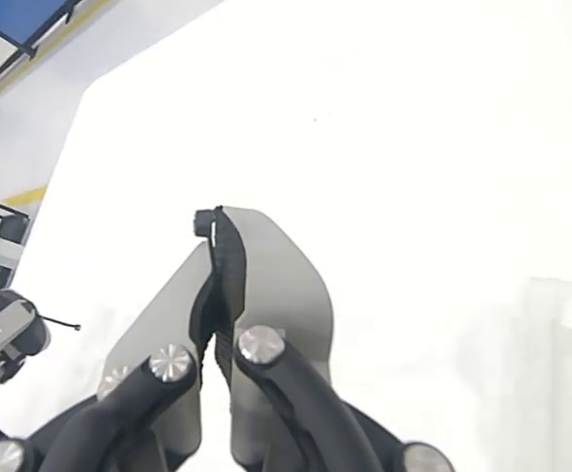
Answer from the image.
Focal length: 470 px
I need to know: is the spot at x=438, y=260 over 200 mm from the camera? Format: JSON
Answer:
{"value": true}
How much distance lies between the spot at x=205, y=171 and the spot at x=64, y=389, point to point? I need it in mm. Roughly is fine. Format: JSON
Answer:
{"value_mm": 292}
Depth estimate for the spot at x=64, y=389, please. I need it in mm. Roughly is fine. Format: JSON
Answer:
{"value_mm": 461}
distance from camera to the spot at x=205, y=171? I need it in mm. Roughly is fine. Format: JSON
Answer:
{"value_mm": 449}
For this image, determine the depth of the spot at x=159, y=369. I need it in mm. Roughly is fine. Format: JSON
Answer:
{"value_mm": 79}
